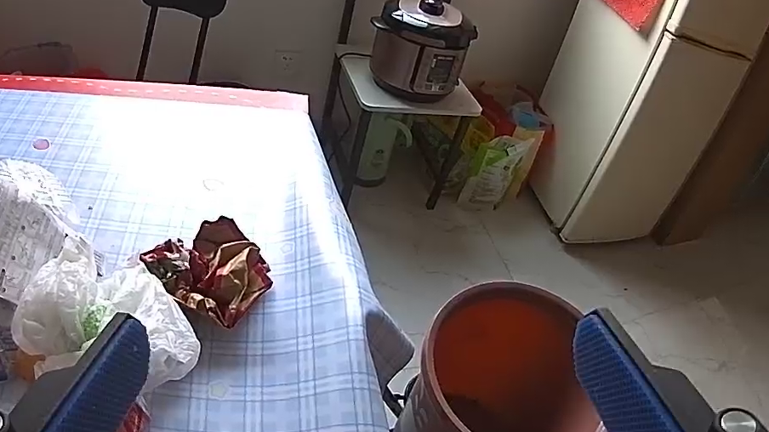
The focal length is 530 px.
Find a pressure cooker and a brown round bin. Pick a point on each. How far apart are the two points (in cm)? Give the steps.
Pressure cooker: at (423, 37), depth ≈ 139.2 cm
Brown round bin: at (498, 410), depth ≈ 72.4 cm
Offset in the image plane ≈ 72.4 cm
Depth offset = 139.2 - 72.4 = 66.8 cm
Distance = sqrt(offset in the image plane^2 + depth offset^2) = sqrt(72.4^2 + 66.8^2) = 98.5 cm
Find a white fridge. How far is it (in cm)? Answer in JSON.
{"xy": [635, 107], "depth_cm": 144.8}
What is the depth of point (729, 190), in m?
1.811
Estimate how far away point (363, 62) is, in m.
1.670
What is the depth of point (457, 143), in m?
1.692
